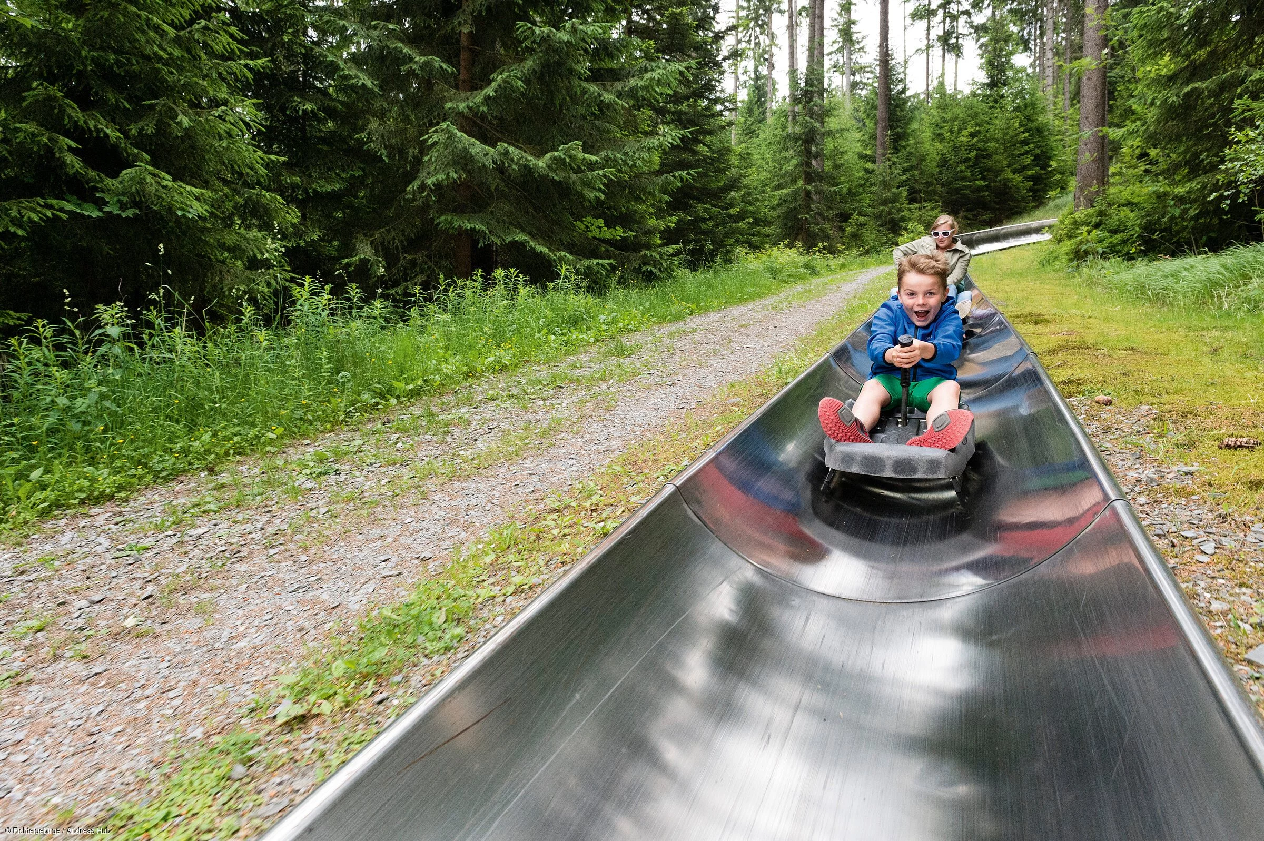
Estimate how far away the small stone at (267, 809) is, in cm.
165.8
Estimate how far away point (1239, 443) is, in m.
3.38
